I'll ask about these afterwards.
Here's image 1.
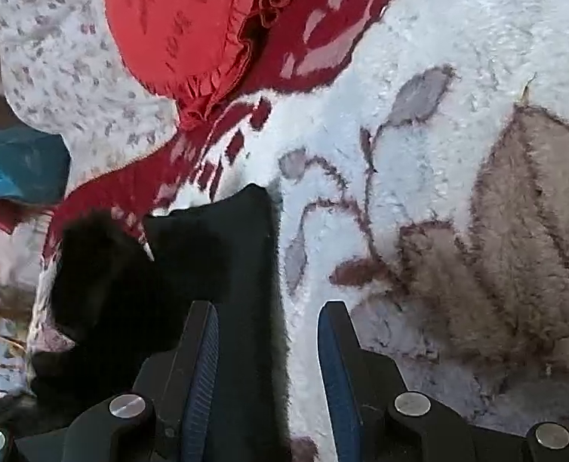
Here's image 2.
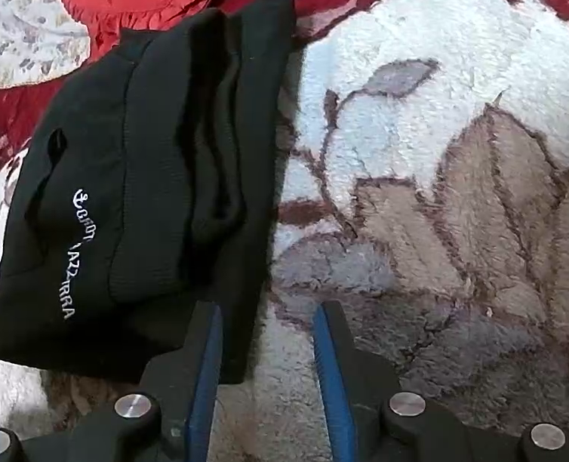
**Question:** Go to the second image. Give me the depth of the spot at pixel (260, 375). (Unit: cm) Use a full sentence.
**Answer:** From where the picture was taken, the spot at pixel (260, 375) is about 17.2 cm away.

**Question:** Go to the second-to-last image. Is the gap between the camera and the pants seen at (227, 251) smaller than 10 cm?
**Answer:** nope

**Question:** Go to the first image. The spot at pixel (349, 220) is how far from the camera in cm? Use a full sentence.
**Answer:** The distance between the camera and the spot at pixel (349, 220) comes out to 17.9 cm.

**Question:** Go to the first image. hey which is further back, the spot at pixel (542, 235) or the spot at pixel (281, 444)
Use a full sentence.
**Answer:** As for the spot at pixel (542, 235) and the spot at pixel (281, 444), the farther away is the spot at pixel (281, 444).

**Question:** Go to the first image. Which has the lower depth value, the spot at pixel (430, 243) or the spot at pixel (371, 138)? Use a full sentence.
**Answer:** When the spot at pixel (430, 243) and the spot at pixel (371, 138) are compared by distance to the camera, the closer is the spot at pixel (430, 243).

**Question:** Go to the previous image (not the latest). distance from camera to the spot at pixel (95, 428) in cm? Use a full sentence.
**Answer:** The depth of the spot at pixel (95, 428) is 6.9 cm.

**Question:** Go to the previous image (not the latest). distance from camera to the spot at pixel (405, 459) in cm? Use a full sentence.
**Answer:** The spot at pixel (405, 459) lies at roughly 7.2 cm from the camera.

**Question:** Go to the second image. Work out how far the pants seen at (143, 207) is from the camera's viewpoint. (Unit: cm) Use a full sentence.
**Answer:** By my estimate, the pants seen at (143, 207) are 19.0 cm from the camera.

